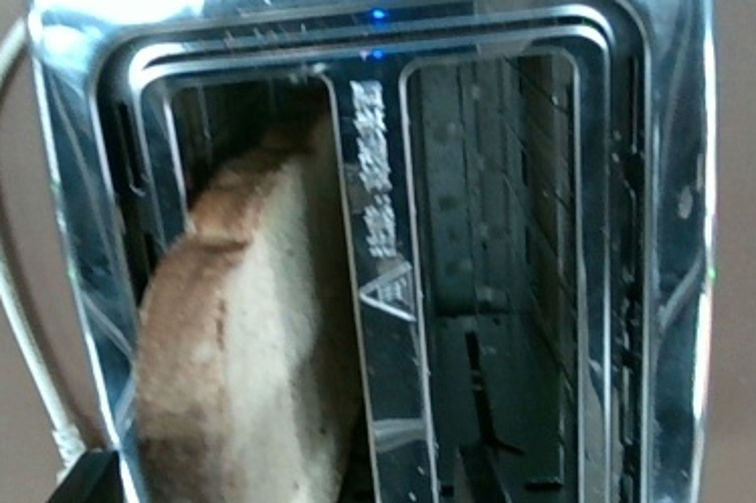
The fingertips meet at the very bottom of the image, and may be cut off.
Measure how far the bread slice sits above or below the gripper's centerline in the wrist view.
1. down by 27 mm
2. up by 27 mm
2

Which side of the fingers is the bread slice on, and how far over in millimetres?
Left by 9 mm.

camera to the bread slice distance pls
1. 584 mm
2. 161 mm
3. 306 mm
2

